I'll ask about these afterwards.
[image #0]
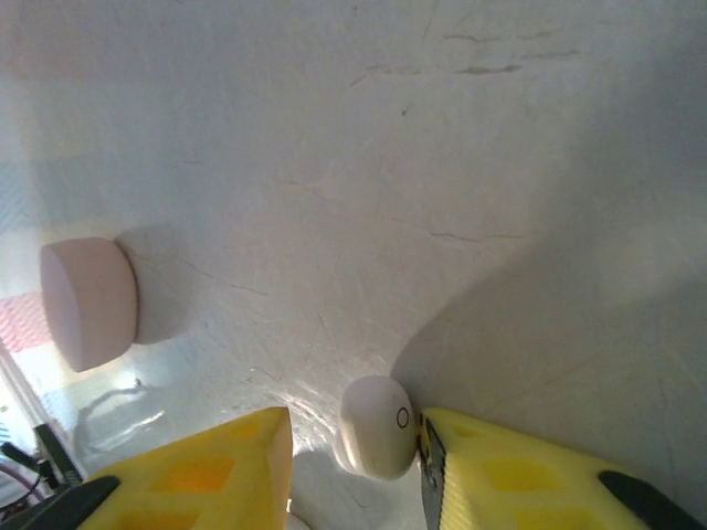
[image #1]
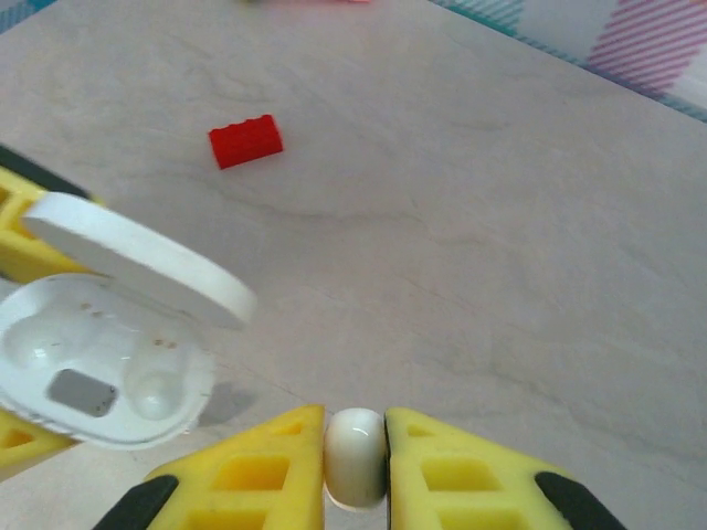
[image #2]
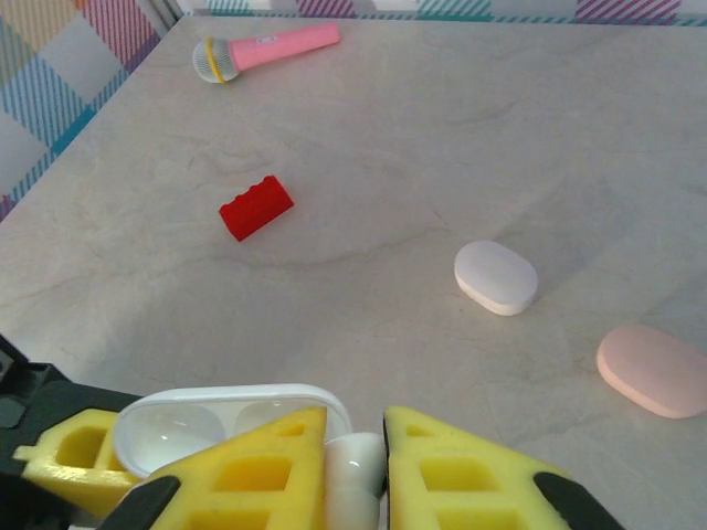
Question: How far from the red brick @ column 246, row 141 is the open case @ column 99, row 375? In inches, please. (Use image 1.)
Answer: 12.6 inches

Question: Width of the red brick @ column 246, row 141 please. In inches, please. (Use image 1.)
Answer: 1.4 inches

